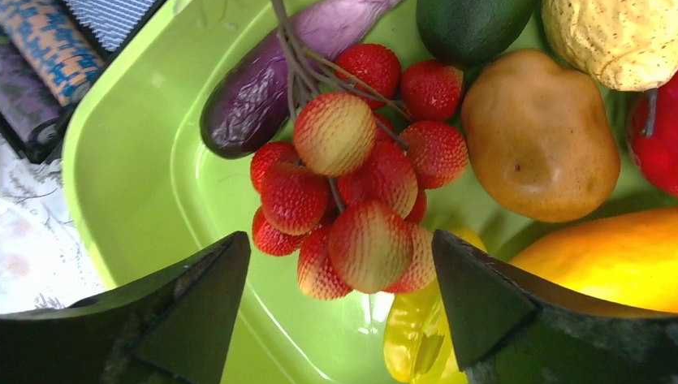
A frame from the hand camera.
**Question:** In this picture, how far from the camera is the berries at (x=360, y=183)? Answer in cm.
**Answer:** 15.9 centimetres

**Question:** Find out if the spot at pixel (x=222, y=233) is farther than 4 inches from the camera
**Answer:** Yep

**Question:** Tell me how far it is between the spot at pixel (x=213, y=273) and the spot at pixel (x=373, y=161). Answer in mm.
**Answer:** 85 millimetres

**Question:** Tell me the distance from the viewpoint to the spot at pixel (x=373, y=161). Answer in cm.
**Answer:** 16.0 centimetres

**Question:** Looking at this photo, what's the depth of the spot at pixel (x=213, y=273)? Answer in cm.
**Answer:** 10.9 centimetres

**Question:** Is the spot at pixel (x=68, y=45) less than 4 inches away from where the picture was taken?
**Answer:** Nope

